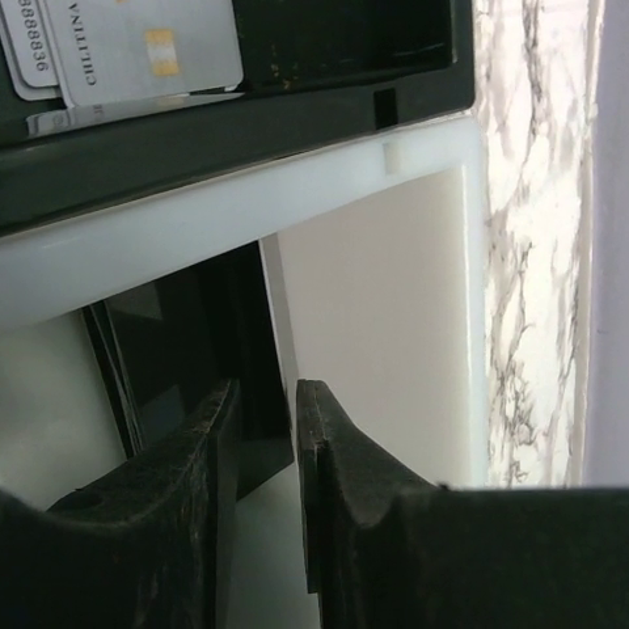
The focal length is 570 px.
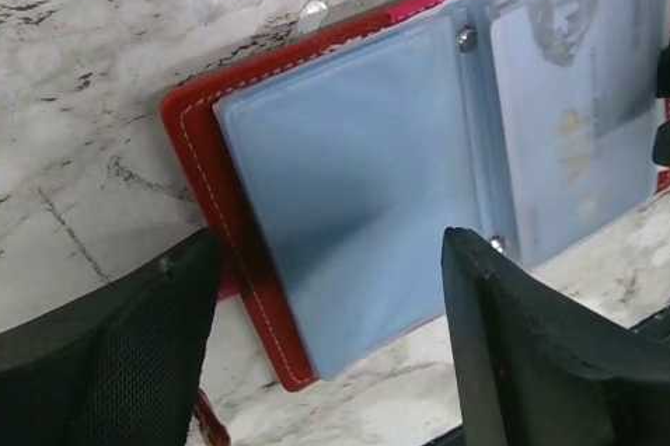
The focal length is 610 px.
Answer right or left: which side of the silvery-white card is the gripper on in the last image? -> left
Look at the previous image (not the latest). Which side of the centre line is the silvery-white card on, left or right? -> left
